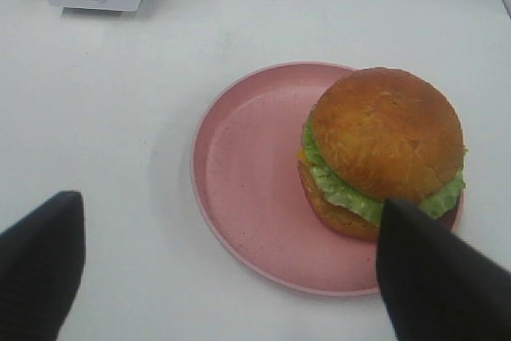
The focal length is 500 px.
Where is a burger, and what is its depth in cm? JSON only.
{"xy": [383, 134], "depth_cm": 32.0}
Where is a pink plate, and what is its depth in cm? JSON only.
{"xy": [253, 205], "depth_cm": 38.4}
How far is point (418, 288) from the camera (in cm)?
10.1
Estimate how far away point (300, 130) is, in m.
0.43
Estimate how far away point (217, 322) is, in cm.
33.3
